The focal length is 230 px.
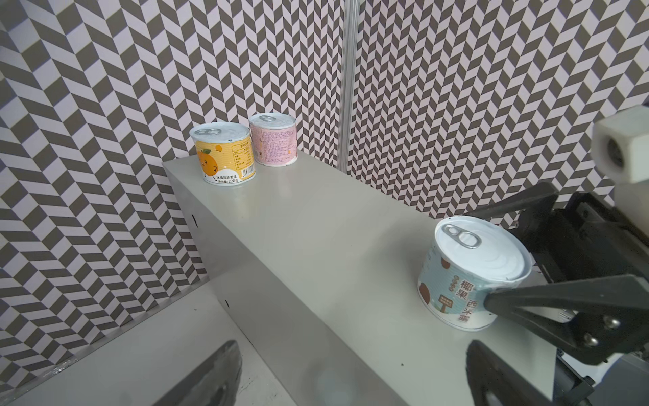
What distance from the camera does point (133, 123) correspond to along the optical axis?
0.401 metres

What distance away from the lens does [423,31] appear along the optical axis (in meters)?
0.585

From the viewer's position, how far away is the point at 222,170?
29.8cm

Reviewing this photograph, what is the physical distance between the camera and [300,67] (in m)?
0.633

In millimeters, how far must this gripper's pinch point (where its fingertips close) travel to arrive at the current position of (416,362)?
114

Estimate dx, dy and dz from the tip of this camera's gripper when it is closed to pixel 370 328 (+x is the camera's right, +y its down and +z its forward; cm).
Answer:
(2.0, 3.5, 10.0)

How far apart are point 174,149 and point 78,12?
0.197m

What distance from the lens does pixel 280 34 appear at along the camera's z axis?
0.547 metres

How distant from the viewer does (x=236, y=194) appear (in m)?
0.291

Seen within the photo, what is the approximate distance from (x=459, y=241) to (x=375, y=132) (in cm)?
66.4

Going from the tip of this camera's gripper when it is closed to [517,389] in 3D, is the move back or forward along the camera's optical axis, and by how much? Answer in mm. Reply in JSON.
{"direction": "back", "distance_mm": 30}

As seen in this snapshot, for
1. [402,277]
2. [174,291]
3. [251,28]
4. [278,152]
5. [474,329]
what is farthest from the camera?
[174,291]

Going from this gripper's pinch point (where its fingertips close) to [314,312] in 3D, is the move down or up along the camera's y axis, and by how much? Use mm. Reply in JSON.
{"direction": "down", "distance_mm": 24}

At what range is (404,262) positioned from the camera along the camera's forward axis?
0.822 feet

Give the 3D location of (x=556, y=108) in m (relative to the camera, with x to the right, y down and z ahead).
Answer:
(0.480, -0.247, 0.523)

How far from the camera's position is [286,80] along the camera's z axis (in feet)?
2.015

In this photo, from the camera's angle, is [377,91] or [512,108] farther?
[377,91]

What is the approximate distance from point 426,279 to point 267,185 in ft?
0.752

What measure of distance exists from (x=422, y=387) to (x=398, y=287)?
0.079 meters

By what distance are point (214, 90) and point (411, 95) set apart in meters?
0.519

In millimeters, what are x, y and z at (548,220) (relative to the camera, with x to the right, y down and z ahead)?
(178, -2, 202)

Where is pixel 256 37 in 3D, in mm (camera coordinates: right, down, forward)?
(-207, -385, 506)

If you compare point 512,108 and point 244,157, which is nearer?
point 244,157

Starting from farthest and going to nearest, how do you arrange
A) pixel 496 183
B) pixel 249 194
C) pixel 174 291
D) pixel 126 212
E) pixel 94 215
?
pixel 496 183
pixel 174 291
pixel 126 212
pixel 94 215
pixel 249 194

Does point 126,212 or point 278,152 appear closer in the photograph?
point 278,152

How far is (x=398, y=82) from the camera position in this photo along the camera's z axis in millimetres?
668

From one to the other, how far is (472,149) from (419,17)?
353 millimetres
